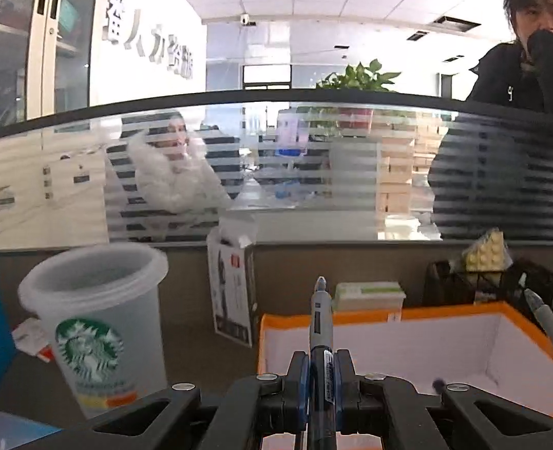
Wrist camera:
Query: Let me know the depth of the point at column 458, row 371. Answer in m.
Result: I'd say 0.412 meters.
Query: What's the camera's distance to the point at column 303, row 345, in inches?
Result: The camera is 15.7 inches from the point at column 303, row 345.
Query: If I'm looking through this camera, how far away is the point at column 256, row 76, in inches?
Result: Somewhere near 185.2 inches.
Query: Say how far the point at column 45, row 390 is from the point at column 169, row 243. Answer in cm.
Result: The distance is about 28.5 centimeters.
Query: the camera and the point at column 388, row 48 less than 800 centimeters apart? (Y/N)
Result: Y
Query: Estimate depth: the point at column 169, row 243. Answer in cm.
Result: It's roughly 56.8 centimeters from the lens.
